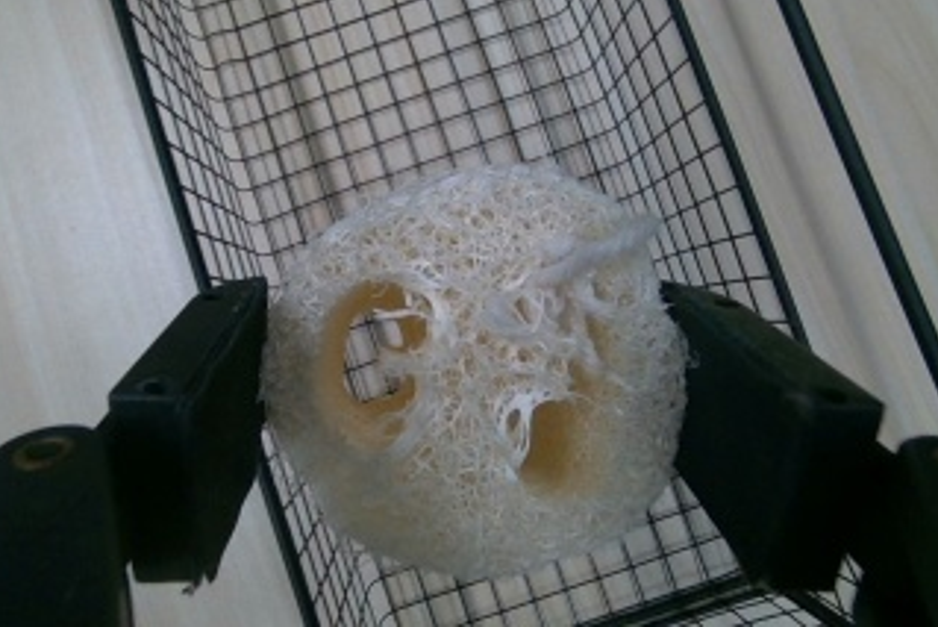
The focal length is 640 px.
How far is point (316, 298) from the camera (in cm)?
8.8
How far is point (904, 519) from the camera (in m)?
0.060
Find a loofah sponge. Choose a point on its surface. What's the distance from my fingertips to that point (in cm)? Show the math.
Where the fingertips would meet: pixel (445, 322), depth ≈ 11.2 cm
Loofah sponge: pixel (486, 472), depth ≈ 8.3 cm
Ahead = object depth - fingertip depth = 8.3 - 11.2 = -2.9 cm
Right of the fingertips ≈ 0.3 cm
Down from the fingertips ≈ 1.7 cm
Straight-line distance = sqrt(ahead^2 + right^2 + down^2) = sqrt((-2.9)^2 + 0.3^2 + 1.7^2) = 3.4 cm
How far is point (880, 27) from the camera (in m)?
0.245
